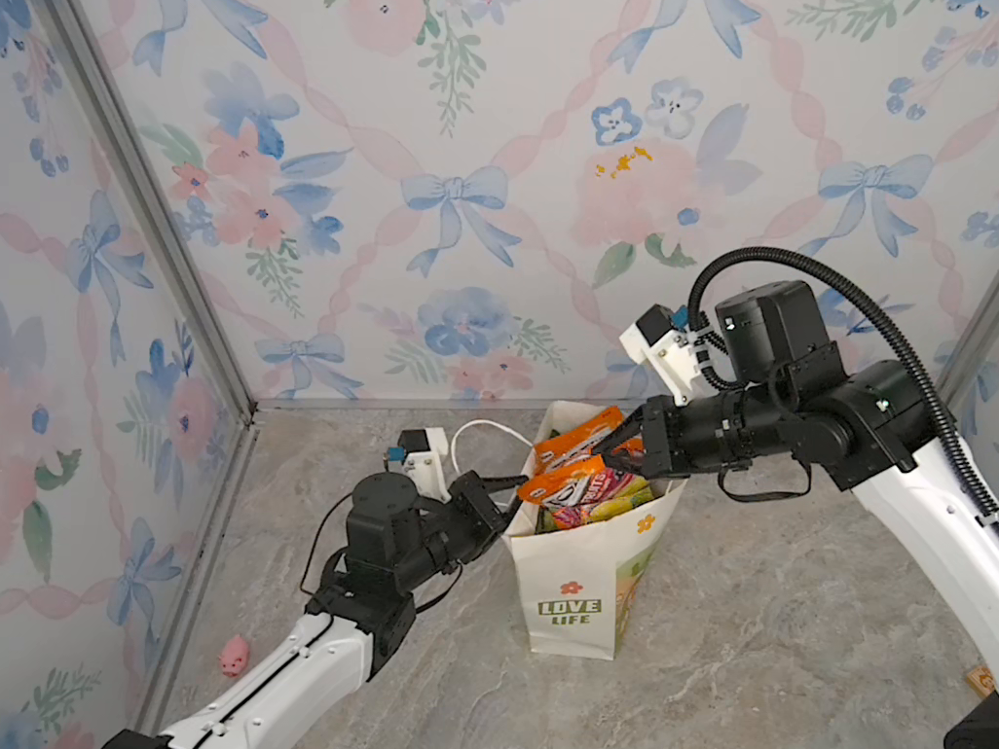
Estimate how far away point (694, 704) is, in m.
0.907
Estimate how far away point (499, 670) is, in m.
0.934
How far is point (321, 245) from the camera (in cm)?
103.7
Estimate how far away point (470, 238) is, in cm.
104.0
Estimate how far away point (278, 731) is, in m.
0.500
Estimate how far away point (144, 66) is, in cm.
85.2
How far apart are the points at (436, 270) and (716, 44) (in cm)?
47.3
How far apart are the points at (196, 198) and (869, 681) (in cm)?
109.1
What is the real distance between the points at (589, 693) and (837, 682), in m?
0.317
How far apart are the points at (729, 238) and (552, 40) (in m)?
0.362
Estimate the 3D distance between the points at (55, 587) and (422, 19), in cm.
74.9
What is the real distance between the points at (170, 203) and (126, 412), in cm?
29.2
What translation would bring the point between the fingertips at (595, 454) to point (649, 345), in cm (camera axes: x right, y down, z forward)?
4.3, -9.1, -5.5
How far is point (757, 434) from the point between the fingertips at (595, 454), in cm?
16.5
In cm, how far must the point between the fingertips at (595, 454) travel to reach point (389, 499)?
19.0
